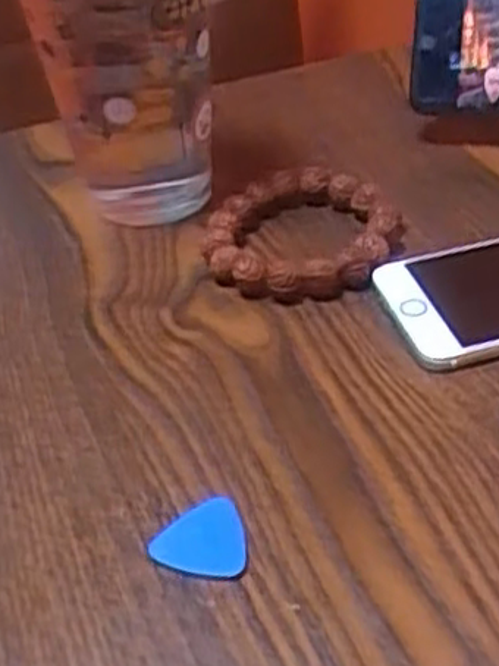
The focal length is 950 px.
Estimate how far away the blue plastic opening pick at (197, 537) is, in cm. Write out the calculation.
Opposite edges: (147, 544), (247, 544)
Actual size ≈ 3.1 cm
Apparent size = 247 - 147 = 100 px
Distance = focal length * actual size / apparent size = 950 * 3.1 / 100 = 29.4 cm
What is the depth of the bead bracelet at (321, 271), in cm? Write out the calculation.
Opposite edges: (203, 238), (404, 229)
Actual size ≈ 8.8 cm
Apparent size = sqrt((404 - 203)^2 + (238 - 229)^2) = 201 px
Distance = focal length * actual size / apparent size = 950 * 8.8 / 201 = 41.6 cm
